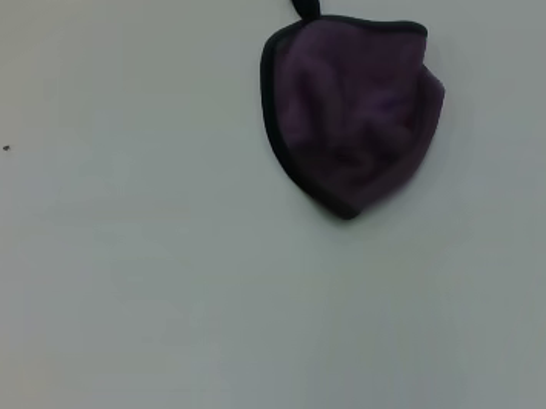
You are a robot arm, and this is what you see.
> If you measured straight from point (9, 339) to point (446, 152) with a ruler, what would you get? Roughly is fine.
29 centimeters.
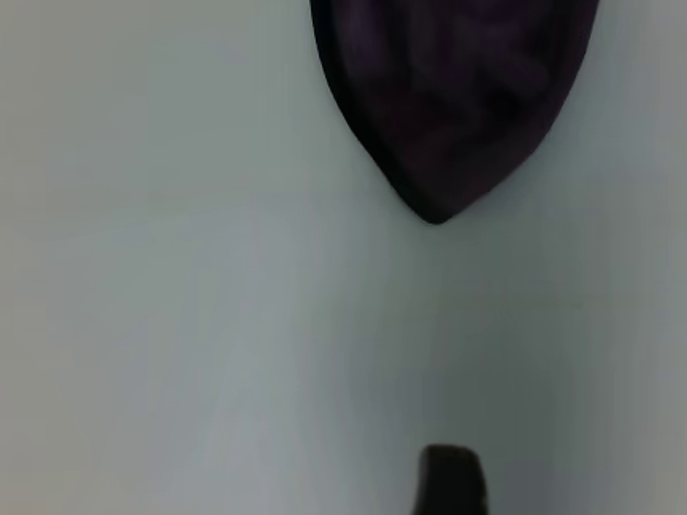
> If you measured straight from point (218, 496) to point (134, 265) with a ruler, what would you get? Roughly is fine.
10 centimeters.
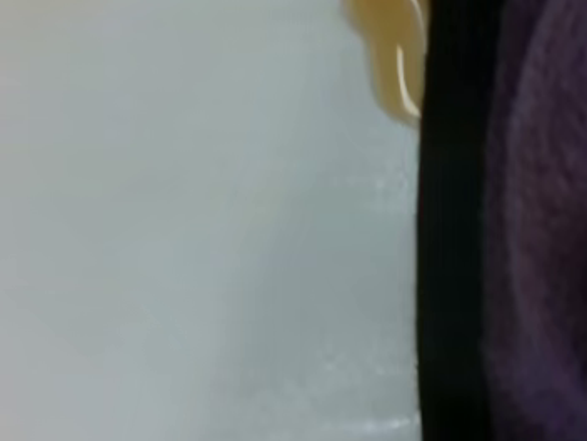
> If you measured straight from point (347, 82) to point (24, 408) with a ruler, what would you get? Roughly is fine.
7 centimeters.
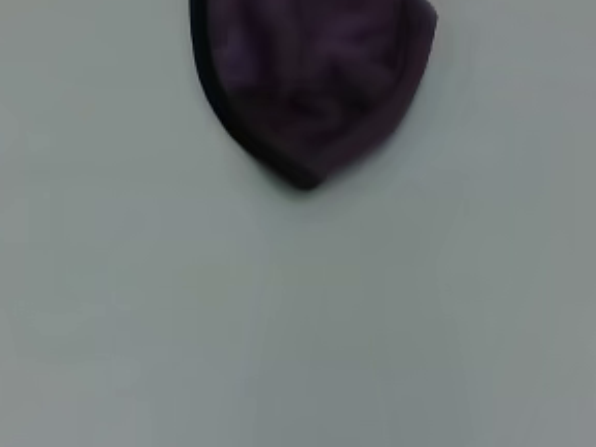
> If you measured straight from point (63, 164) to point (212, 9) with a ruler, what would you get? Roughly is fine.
11 centimeters.
